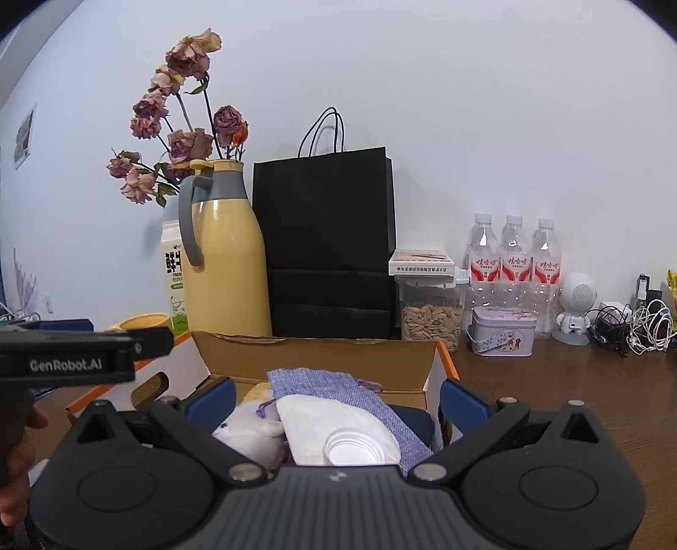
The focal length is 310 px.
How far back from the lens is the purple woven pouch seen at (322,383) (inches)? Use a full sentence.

The estimated depth of the purple woven pouch seen at (322,383) from the camera is 10.6 inches.

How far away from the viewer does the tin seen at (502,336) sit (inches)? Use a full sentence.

The tin seen at (502,336) sits 17.4 inches from the camera.

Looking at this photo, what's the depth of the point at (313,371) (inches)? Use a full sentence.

The camera sees the point at (313,371) at a depth of 11.2 inches.

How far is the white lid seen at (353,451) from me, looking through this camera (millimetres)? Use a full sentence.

In this image, the depth of the white lid seen at (353,451) is roughly 181 millimetres.

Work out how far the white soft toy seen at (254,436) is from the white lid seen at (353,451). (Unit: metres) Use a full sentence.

The actual distance between the white soft toy seen at (254,436) and the white lid seen at (353,451) is close to 0.074 metres.

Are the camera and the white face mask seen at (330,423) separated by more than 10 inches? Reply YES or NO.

NO

